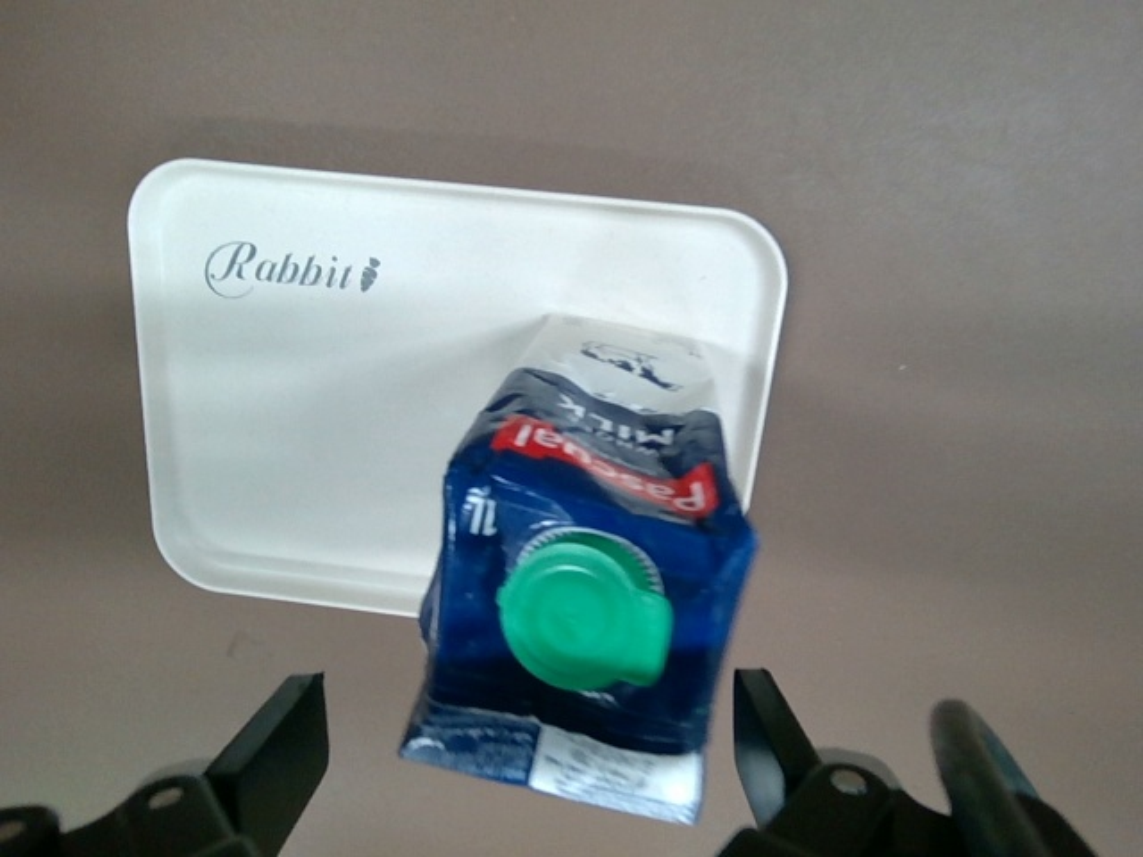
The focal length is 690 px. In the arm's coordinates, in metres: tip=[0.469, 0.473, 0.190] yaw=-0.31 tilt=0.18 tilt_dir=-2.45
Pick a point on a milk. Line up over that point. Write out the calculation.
Milk: at (590, 538)
Where the gripper would land: (530, 682)
Gap right in the picture ≈ 0.014 m
Gap up in the picture ≈ 0.040 m
Picture right, in the arm's axes = (cos(yaw), sin(yaw)) = (cos(-0.31), sin(-0.31)) = (0.952, -0.305)
Picture up, in the arm's axes = (-sin(yaw), cos(yaw)) = (0.305, 0.952)
Move = gap right × picture right + gap up × picture up = 0.014 × (0.952, -0.305) + 0.040 × (0.305, 0.952) = (0.026, 0.034) m
Goal = tip + move = (0.469, 0.473) + (0.026, 0.034) = (0.495, 0.507) m
Distance to move = √(0.026² + 0.034²) = 0.043 m
Lined up before the move (within 0.02 m)? 0.043 ≥ 0.02, so no
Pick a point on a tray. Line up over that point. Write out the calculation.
Tray: at (359, 411)
Where the gripper would land: (530, 682)
Gap right in the picture ≈ -0.115 m
Gap up in the picture ≈ 0.020 m
Picture right, in the arm's axes = (cos(yaw), sin(yaw)) = (cos(-0.31), sin(-0.31)) = (0.952, -0.305)
Picture up, in the arm's axes = (-sin(yaw), cos(yaw)) = (0.305, 0.952)
Move = gap right × picture right + gap up × picture up = -0.115 × (0.952, -0.305) + 0.020 × (0.305, 0.952) = (-0.103, 0.054) m
Goal = tip + move = (0.469, 0.473) + (-0.103, 0.054) = (0.366, 0.527) m
Distance to move = √((-0.103)² + 0.054²) = 0.116 m
Lined up before the move (within 0.02 m)? 0.116 ≥ 0.02, so no
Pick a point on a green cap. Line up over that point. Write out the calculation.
Green cap: at (581, 616)
Where the gripper would land: (530, 682)
Gap right in the picture ≈ 0.014 m
Gap up in the picture ≈ 0.026 m
Picture right, in the arm's axes = (cos(yaw), sin(yaw)) = (cos(-0.31), sin(-0.31)) = (0.952, -0.305)
Picture up, in the arm's axes = (-sin(yaw), cos(yaw)) = (0.305, 0.952)
Move = gap right × picture right + gap up × picture up = 0.014 × (0.952, -0.305) + 0.026 × (0.305, 0.952) = (0.021, 0.020) m
Goal = tip + move = (0.469, 0.473) + (0.021, 0.020) = (0.490, 0.493) m
Distance to move = √(0.021² + 0.020²) = 0.029 m
Lined up before the move (within 0.02 m)? 0.029 ≥ 0.02, so no
